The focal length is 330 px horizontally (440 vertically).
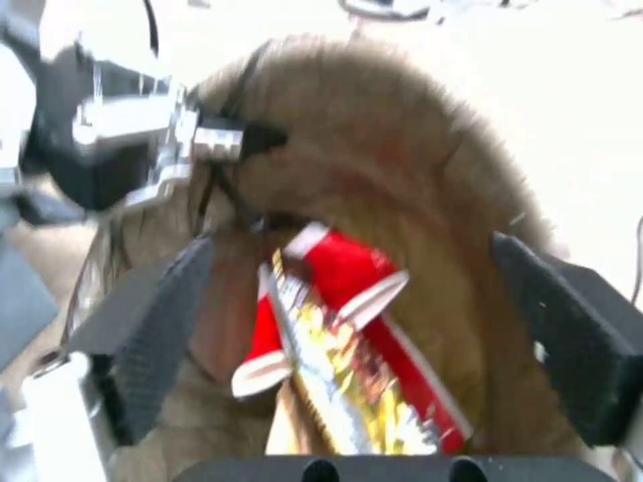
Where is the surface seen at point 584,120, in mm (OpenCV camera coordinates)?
(802, -273, 990)

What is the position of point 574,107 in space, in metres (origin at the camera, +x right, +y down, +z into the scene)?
(0.800, -0.314, 1.027)

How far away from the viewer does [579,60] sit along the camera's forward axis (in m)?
1.187

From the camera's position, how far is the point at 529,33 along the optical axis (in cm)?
132.3

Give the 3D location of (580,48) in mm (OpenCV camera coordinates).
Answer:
(980, -544, 1230)

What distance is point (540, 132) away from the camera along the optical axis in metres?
0.969

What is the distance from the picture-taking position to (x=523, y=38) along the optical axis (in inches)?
51.36

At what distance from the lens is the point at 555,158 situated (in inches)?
35.50

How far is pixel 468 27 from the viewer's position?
54.50 inches

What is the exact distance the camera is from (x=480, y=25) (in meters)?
1.385

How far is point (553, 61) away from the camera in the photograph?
119.2 centimetres

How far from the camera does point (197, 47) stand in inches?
54.64
